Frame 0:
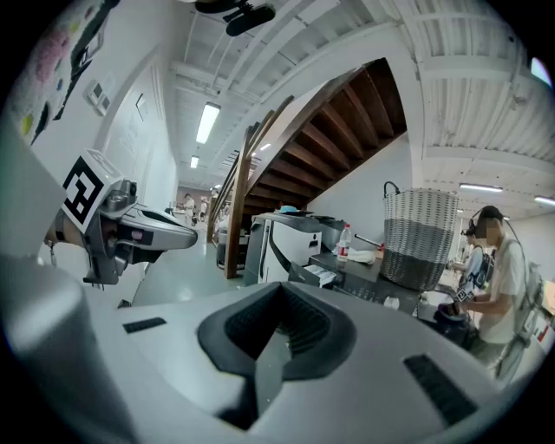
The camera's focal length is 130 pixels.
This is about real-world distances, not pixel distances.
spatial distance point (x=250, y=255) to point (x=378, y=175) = 202 cm
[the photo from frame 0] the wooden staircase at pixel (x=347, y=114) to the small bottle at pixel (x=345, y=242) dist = 135 cm
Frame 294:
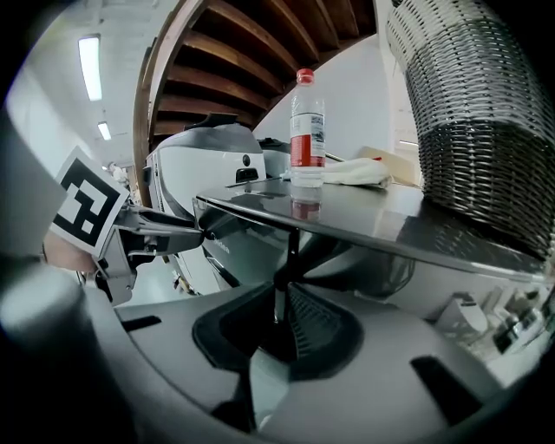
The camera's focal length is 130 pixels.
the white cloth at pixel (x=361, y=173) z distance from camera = 26 cm
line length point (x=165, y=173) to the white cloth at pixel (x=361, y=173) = 69 cm
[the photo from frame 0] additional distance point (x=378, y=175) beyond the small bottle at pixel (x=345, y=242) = 86 cm
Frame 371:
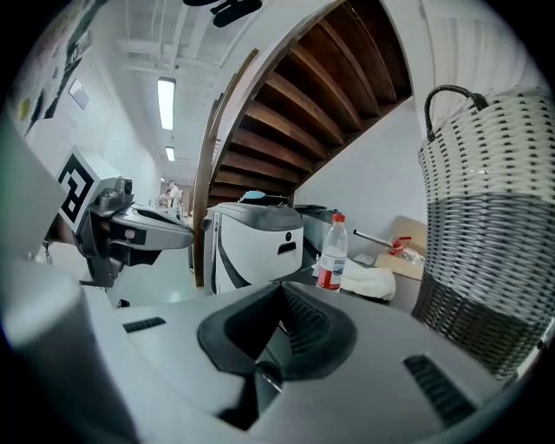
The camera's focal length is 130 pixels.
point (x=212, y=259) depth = 75 cm
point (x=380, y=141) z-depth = 112 cm
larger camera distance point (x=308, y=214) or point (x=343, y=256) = point (x=308, y=214)
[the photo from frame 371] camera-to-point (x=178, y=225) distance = 15 cm
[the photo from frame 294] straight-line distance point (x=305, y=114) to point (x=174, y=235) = 25 cm
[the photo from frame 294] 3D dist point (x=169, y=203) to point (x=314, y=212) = 62 cm
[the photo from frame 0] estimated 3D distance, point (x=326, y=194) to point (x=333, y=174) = 39 cm
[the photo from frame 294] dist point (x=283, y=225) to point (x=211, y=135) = 52 cm
